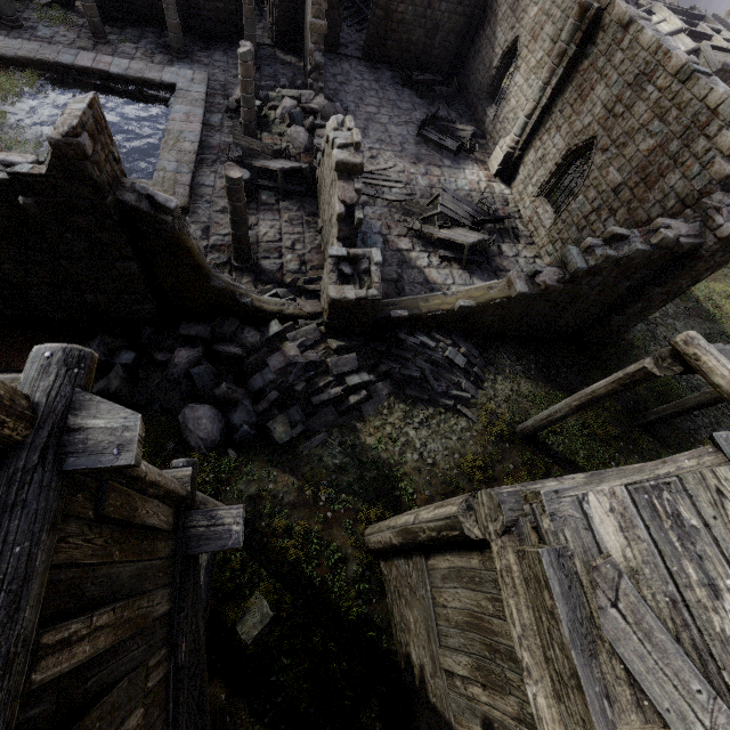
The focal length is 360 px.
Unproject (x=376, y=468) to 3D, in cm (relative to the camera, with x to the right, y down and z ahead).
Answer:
(31, 269, 950)

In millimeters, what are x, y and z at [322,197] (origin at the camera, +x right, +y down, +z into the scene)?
(-1523, -5952, 13000)

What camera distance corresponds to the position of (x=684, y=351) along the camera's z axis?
21.0ft

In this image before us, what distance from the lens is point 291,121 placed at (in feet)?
54.0

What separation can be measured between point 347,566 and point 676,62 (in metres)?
16.2

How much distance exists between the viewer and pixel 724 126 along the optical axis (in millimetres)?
9391

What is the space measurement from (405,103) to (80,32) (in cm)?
1621

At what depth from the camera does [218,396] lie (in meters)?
9.04

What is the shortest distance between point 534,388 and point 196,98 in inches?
728

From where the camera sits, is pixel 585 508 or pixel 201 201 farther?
pixel 201 201

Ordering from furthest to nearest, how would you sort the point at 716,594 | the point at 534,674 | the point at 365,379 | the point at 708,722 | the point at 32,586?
the point at 365,379, the point at 534,674, the point at 716,594, the point at 708,722, the point at 32,586

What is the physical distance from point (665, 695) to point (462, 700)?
2.84m

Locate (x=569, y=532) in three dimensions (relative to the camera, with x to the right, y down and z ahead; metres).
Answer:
(2.05, 1.67, 3.66)

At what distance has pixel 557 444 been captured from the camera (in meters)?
11.1

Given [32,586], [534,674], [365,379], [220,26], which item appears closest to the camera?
[32,586]

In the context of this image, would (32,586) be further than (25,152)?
No

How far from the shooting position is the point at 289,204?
46.9 ft

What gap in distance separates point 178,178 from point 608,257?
47.3 feet

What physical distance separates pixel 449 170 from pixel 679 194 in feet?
32.2

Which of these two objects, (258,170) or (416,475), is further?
(258,170)

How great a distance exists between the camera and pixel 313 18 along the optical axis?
1588 cm

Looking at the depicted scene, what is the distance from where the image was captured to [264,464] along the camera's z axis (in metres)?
8.86

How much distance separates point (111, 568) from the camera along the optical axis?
8.10 feet
